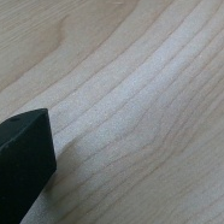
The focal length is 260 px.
Input: I'd like the distance from the camera to pixel (x=172, y=106). (in centimeters) No need to be exact.
Output: 7 cm.
Input: What depth would a depth sensor at the camera report for the table at (x=175, y=64), in centimeters? No need to be exact.
Output: 8 cm.
Input: Please give distance of pixel (x=61, y=124) from the table at (x=175, y=64). (in centimeters) No need to be exact.
Output: 4 cm.
Input: How far does the camera sit from pixel (x=61, y=124), in centimeters? No need to be exact.
Output: 7 cm.
Input: I'd like the distance from the camera to pixel (x=218, y=167). (in centimeters) No need to be exact.
Output: 6 cm.
Input: How far off is pixel (x=163, y=100) from whoever took this picture, in centimeters? No need to be exact.
Output: 7 cm.
Input: How far does pixel (x=218, y=167) sit from pixel (x=172, y=106), in centimeters? No need to be exact.
Output: 2 cm.
